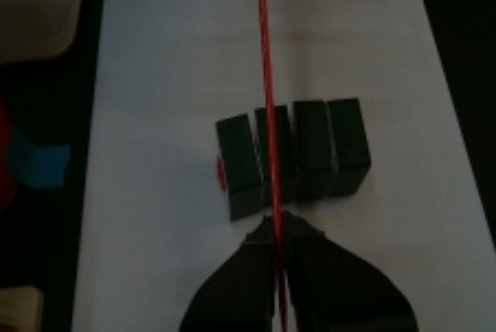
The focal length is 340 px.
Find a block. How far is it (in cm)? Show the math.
Location: (244, 181)
Opposite edges: (224, 169), (257, 164)
Size in the image = sqrt((257 - 224)^2 + (169 - 164)^2) = 33 px
Actual size ≈ 1.8 cm
Depth = focal length * actual size / size in the image = 340 * 1.8 / 33 = 18.5 cm
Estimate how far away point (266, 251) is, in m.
0.103
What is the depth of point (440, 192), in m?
0.226
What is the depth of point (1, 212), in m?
0.206
